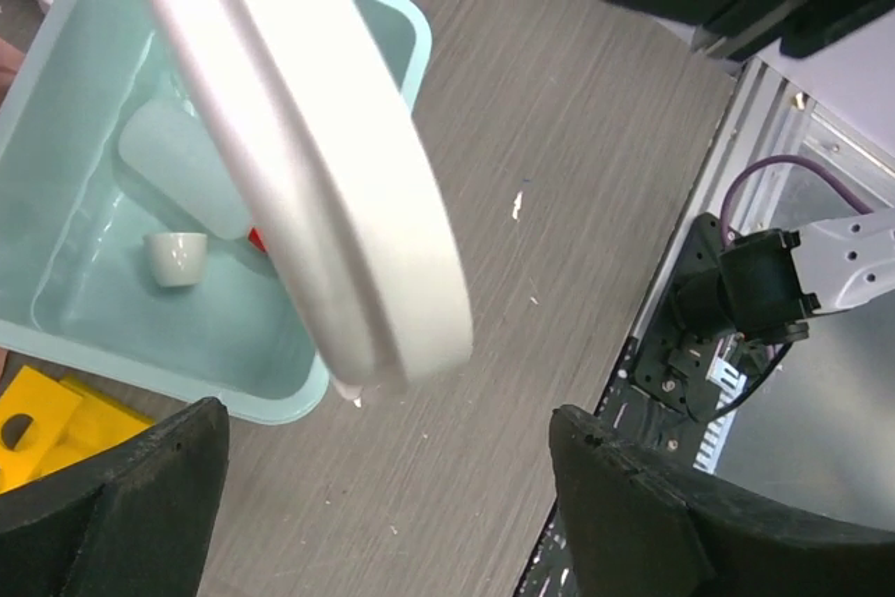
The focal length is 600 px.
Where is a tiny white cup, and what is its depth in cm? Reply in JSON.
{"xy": [177, 250], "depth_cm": 43.9}
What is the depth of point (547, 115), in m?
0.581
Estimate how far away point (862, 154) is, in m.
0.671
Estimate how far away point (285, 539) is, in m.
0.459
